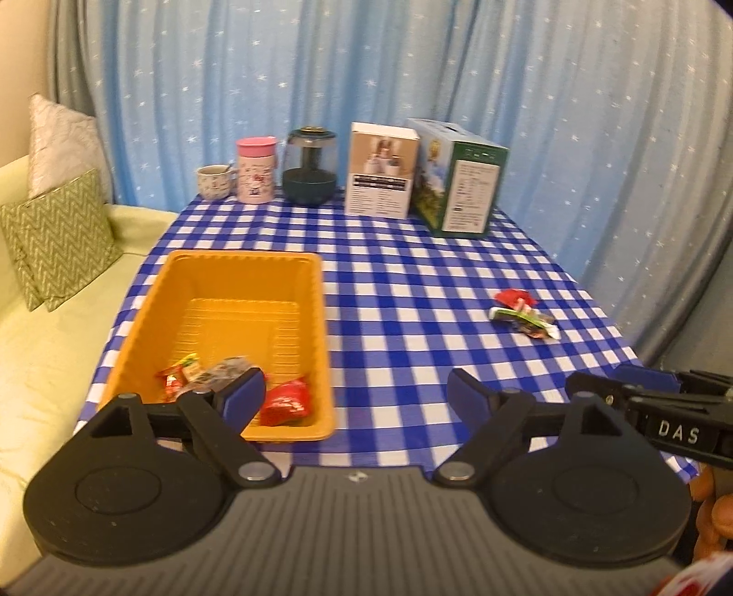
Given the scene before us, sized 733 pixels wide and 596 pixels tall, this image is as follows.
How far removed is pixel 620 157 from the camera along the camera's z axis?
78.8 centimetres

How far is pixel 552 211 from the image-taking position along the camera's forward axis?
934 mm

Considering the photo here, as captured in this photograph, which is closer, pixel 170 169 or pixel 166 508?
pixel 166 508

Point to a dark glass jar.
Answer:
[309, 168]

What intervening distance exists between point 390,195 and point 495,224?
0.916ft

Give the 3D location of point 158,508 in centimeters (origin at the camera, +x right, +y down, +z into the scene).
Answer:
(-3.5, 3.9, 4.4)

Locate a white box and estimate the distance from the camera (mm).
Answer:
(380, 170), 660 mm

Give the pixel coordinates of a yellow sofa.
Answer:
(50,349)

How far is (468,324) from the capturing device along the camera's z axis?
18.63 inches

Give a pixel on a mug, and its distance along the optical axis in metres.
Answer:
[214,180], 0.683 metres

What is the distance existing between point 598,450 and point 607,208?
1197mm

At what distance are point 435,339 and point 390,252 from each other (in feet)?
0.687

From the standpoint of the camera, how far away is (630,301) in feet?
3.190

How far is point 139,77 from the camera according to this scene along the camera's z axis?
84.2 centimetres

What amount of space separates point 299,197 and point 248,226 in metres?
0.145

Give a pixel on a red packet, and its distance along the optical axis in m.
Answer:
[284,402], 0.296 m

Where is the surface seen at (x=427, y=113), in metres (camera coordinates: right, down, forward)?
(0.181, -0.453, 0.788)

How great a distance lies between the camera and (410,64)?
2.275ft

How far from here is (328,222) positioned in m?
0.677

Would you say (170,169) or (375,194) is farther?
(170,169)

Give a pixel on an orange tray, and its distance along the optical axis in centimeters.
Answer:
(319,322), 35.4 centimeters

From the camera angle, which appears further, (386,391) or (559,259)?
(559,259)

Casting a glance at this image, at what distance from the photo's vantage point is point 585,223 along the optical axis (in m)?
0.946
